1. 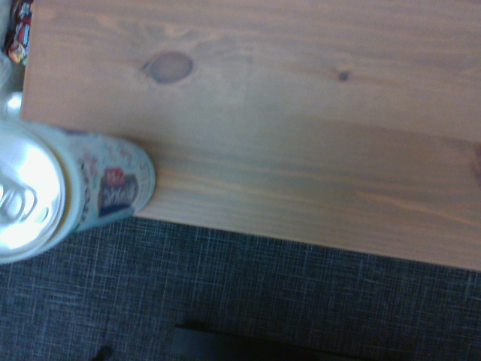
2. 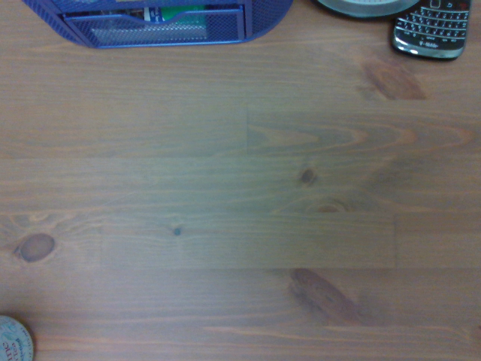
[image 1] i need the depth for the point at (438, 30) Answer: about 301 mm
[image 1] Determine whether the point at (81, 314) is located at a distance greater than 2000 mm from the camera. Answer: nope
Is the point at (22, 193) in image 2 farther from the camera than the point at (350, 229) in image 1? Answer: yep
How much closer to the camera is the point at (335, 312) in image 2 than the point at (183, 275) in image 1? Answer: 681 mm
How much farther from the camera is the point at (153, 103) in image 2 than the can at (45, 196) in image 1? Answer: 206 mm
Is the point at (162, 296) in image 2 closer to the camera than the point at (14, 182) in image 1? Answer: nope
